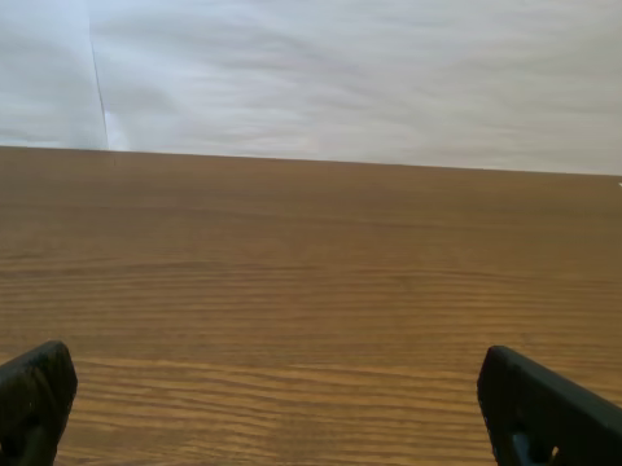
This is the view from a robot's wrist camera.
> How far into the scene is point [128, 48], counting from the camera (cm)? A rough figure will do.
54 cm, roughly.
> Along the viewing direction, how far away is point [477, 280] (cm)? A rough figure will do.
It's about 43 cm away.
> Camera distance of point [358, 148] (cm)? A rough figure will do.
Close to 65 cm.
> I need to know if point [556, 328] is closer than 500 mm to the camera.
yes
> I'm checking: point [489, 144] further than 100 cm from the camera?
no
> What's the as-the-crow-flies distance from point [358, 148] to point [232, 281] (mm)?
Around 341 mm.
